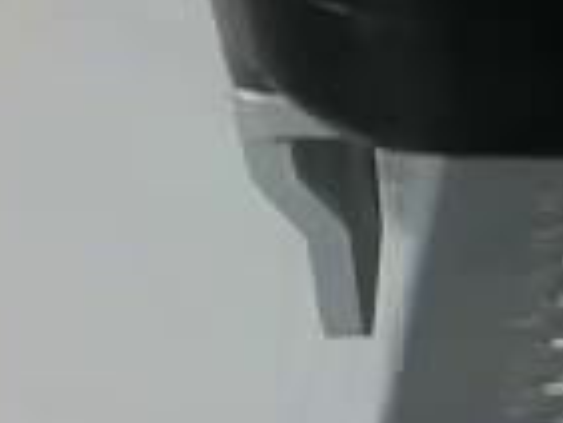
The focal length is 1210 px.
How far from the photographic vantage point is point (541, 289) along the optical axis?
0.479 m

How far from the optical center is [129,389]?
0.456 metres

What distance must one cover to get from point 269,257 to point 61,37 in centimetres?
14.4

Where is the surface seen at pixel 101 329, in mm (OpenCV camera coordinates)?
(-66, 44, 471)

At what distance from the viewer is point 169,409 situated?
0.450m

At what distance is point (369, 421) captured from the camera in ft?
1.470

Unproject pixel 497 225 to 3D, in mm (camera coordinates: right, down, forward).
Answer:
(88, 6, 497)

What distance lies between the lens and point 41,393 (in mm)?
454

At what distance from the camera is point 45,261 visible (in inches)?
19.21

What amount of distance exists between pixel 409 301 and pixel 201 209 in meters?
0.094

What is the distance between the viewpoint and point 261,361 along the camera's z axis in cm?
46.3

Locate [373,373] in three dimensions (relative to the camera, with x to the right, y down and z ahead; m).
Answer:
(0.034, 0.061, 0.460)

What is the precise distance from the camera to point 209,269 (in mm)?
489

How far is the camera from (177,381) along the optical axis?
458mm
